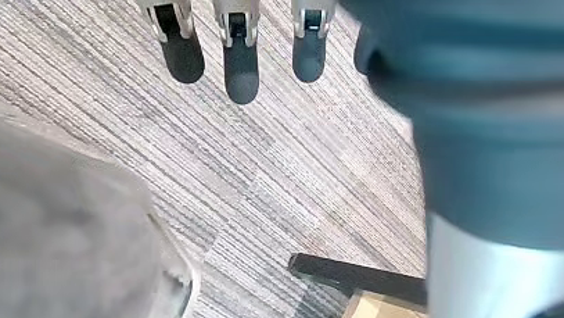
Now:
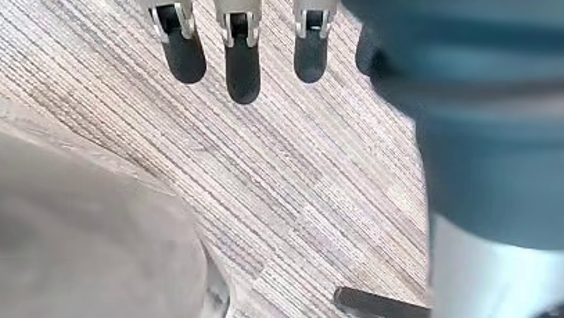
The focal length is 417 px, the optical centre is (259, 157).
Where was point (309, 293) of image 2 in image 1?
[264, 262]
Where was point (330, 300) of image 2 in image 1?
[285, 267]
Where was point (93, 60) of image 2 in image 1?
[5, 13]
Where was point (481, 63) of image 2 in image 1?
on the gripper
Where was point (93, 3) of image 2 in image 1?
out of view
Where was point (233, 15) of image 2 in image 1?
on the gripper
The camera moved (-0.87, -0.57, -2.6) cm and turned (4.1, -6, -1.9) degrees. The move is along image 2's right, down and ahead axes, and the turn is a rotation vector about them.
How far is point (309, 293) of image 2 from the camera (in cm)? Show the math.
Match in image 1: (264, 262)
Lens distortion: small
Without the rotation = (264, 262) rotated by (-4.1, 6, 1.9) degrees = (304, 296)
Shift in x = 304 - 309 = -5 px, too small to triangulate
Depth ≈ 48.0 cm
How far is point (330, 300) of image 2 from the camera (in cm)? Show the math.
Match in image 1: (285, 267)
Lens distortion: small
Without the rotation = (285, 267) rotated by (-4.1, 6, 1.9) degrees = (326, 303)
Shift in x = 326 - 330 = -4 px, too small to triangulate
Depth ≈ 49.1 cm
